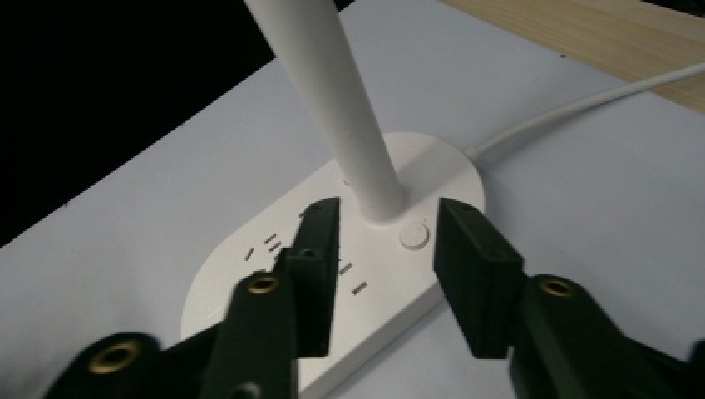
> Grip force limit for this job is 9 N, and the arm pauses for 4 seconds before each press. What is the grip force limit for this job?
9 N
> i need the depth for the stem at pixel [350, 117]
12.5cm
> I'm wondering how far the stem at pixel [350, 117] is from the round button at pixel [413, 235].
7.4cm
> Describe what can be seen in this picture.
A black two-fingered gripper reaches toward a white rounded base with slotted sockets, a round button, an upright white post and a white cable, all on a pale surface.
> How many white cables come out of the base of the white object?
One cable
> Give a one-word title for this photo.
Gripper
